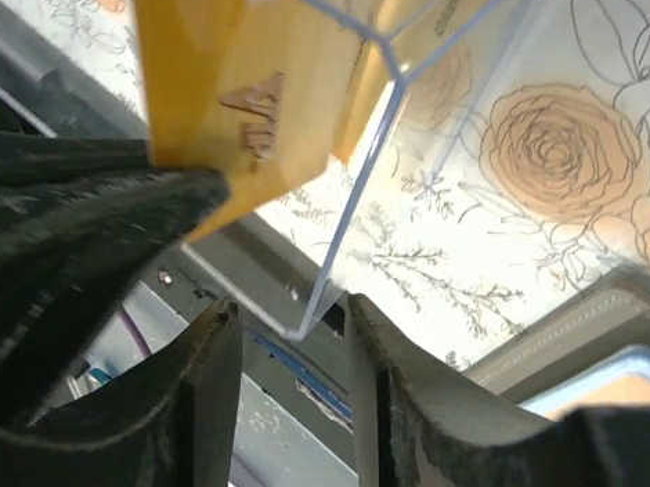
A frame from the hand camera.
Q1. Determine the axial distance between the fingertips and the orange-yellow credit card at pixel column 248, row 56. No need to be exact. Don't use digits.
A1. twenty-one millimetres

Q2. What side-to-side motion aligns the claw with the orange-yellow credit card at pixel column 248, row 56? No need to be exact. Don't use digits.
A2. left by nine millimetres

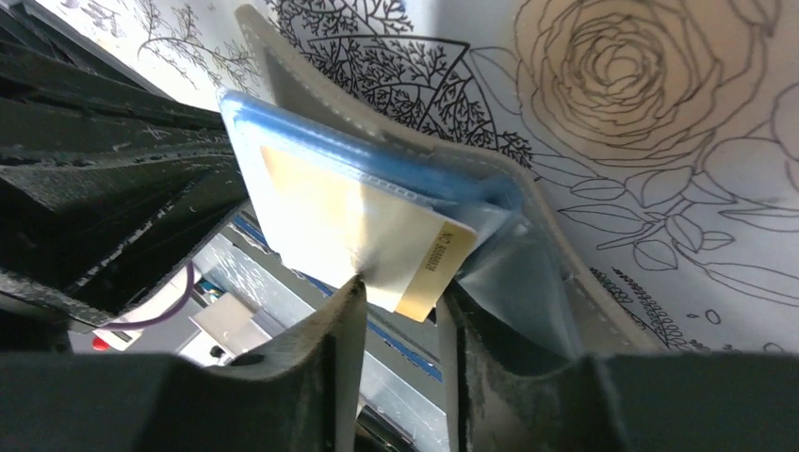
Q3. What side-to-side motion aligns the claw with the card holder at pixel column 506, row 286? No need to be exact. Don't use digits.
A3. right by twenty-nine millimetres

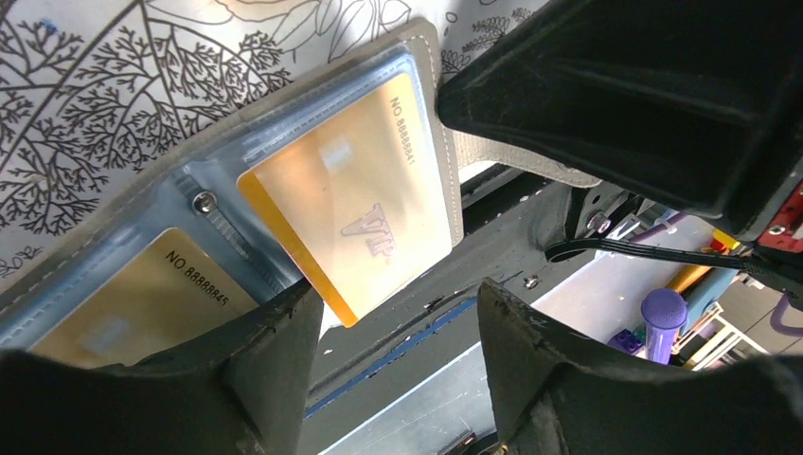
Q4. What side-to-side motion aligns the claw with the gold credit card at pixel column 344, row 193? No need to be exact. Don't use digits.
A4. left by sixteen millimetres

